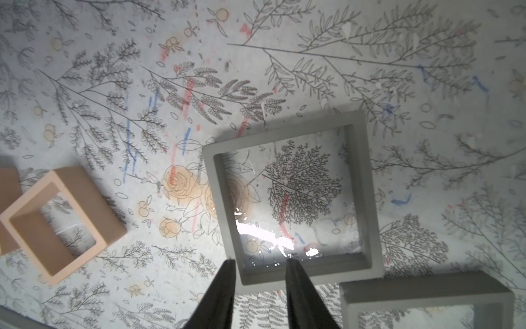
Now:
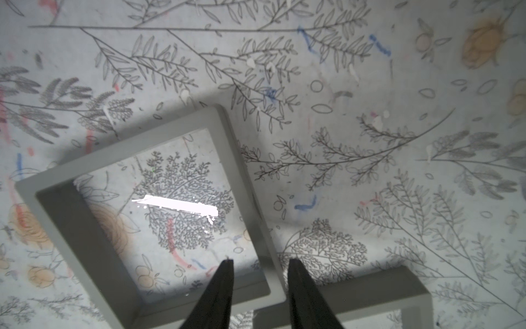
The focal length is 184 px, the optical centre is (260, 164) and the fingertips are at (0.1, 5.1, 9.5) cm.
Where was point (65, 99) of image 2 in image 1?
[236, 94]
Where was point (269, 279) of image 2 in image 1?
[373, 255]
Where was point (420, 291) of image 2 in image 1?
[504, 290]
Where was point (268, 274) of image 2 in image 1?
[373, 251]
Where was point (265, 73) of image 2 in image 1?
[387, 93]
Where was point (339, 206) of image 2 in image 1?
[430, 206]
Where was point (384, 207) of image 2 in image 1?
[469, 213]
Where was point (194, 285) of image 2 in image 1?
[291, 257]
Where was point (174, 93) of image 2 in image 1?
[316, 99]
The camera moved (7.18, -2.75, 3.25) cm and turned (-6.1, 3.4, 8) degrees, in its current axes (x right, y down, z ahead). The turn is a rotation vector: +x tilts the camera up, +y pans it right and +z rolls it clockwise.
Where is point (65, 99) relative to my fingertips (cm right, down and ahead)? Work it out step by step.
In image 1: (236, 94)
Lens distortion: small
Without the rotation = (236, 94) rotated by (6.1, -3.4, -8) degrees = (212, 75)
Shift in x = 212 - 65 = 147 px
Pixels from centre = 212 - 260 = -48 px
Depth = (focal length · move right - pixels from centre · move ahead) / shift = (184 · 7.18 - (-48) · 3.25) / 147 = (1321.12 - (-156)) / 147 = 1477.12 / 147 = 10.0 cm
Right of the camera ≈ -10.7 cm
Down from the camera ≈ -3.3 cm
From the fingertips = (right, down, depth) - fingertips = (-10.7, -3.3, 10.0) - (0.1, 5.1, 9.5) = (-10.8, -8.4, 0.5) cm
Between the fingers? no
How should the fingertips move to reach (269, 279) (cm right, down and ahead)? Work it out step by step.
In image 1: (373, 255)
Lens distortion: small
Without the rotation = (373, 255) rotated by (6.1, -3.4, -8) degrees = (364, 215)
Shift in x = 364 - 269 = 95 px
Pixels from centre = 364 - 260 = 104 px
Depth = (focal length · move right - pixels from centre · move ahead) / shift = (184 · 7.18 - 104 · 3.25) / 95 = (1321.12 - 338) / 95 = 983.12 / 95 = 10.3 cm
Right of the camera ≈ 0.5 cm
Down from the camera ≈ 6.0 cm
From the fingertips = (right, down, depth) - fingertips = (0.5, 6.0, 10.3) - (0.1, 5.1, 9.5) = (0.4, 0.9, 0.8) cm
Between the fingers? maybe
